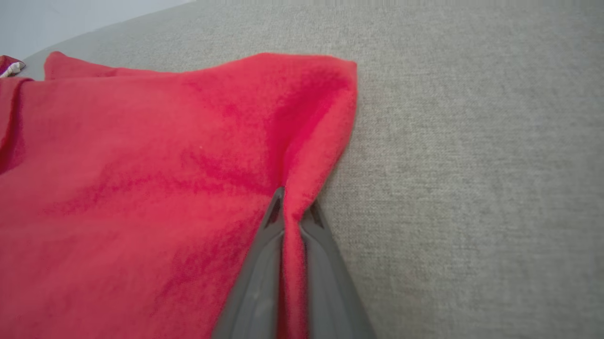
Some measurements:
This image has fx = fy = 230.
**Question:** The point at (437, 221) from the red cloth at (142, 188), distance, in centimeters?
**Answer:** 12.5 cm.

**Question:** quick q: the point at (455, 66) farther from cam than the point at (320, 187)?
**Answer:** Yes.

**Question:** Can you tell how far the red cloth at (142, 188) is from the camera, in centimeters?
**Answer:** 10.4 cm.

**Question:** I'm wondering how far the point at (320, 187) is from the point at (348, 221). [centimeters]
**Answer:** 1.8 cm.

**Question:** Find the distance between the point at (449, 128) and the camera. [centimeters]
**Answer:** 10.1 cm.

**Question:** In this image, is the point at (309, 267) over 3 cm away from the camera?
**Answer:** Yes.

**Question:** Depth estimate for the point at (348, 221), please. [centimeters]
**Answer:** 9.3 cm.

